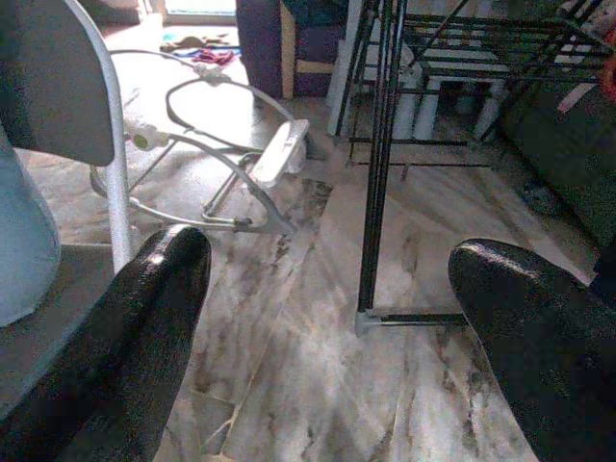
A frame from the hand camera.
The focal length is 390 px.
Camera-to-surface at 31,103 range? No need to be exact. The surface at 31,103 sits about 39 centimetres away.
Work out which of the surface at 52,141 and the surface at 286,334 is closer to the camera. Going with the surface at 52,141.
Estimate how far from the lens the surface at 239,429 is. No need to be exact. Its depth is about 74 centimetres.
depth from camera for the surface at 332,371
No need to be exact. About 83 centimetres.
What is the depth value of the surface at 490,436? No need to be exact. Roughly 76 centimetres from the viewpoint.
